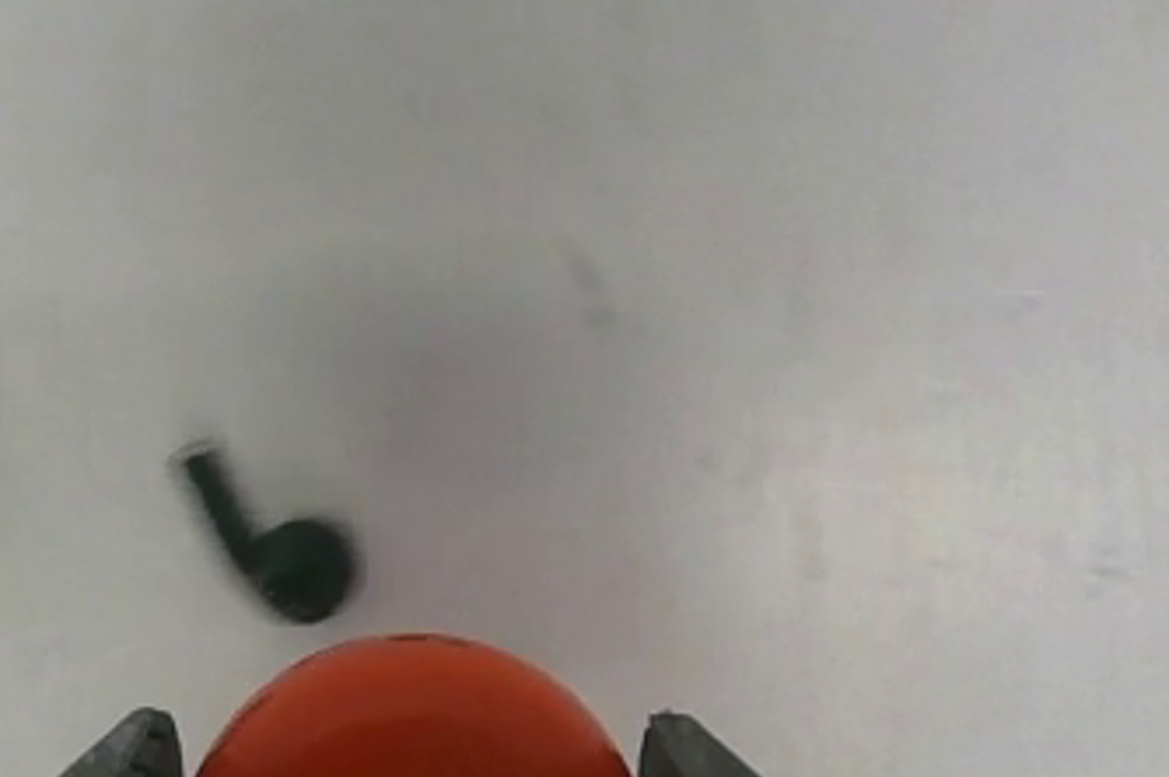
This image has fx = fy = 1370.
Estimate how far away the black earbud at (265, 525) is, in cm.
20.2
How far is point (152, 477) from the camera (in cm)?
20.6
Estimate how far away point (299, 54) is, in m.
0.20
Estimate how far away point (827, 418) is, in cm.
19.8
